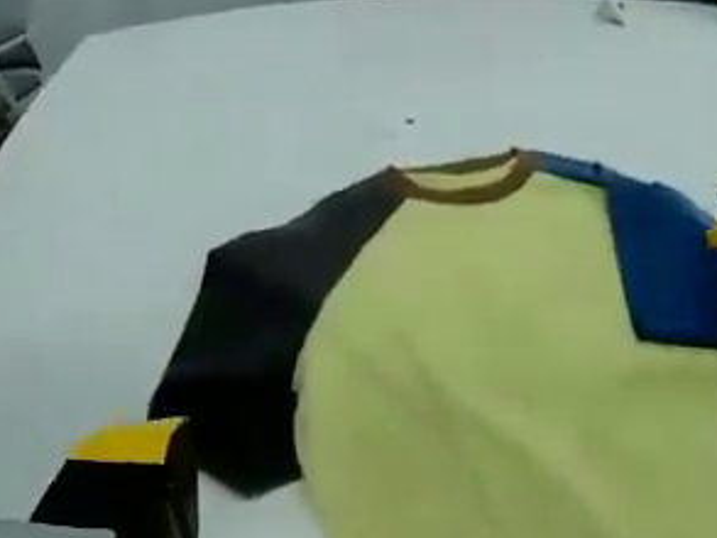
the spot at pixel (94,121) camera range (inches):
21.6
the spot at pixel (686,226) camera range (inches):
13.5
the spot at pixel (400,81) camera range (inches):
23.3
